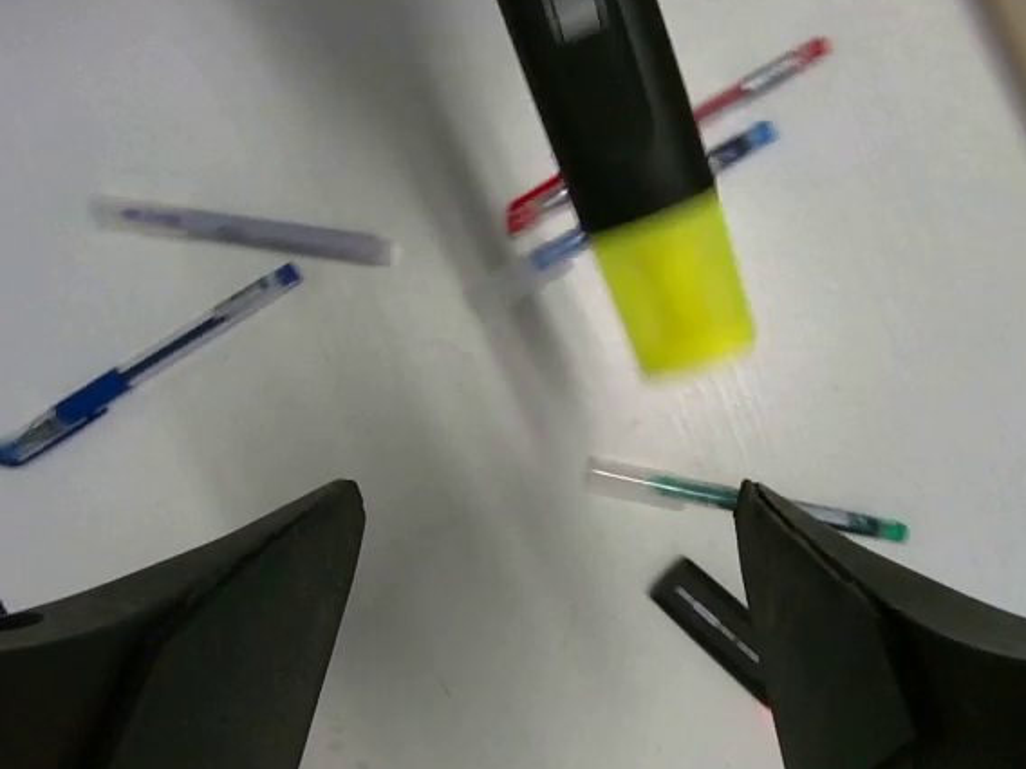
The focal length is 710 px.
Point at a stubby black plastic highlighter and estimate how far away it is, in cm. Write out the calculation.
Location: (591, 44)
Endpoints: (567, 182), (698, 134)
Apparent size = sqrt((698 - 567)**2 + (182 - 134)**2) = 140 px
True size ~ 2.6 cm
Depth = focal length * true size / apparent size = 710 * 2.6 / 140 = 13.2 cm
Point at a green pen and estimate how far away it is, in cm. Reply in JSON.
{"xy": [620, 481], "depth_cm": 30.6}
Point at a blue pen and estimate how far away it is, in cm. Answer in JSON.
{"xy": [85, 405], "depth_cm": 28.9}
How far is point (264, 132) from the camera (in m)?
0.285
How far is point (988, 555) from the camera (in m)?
0.318
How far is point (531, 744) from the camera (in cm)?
31.8
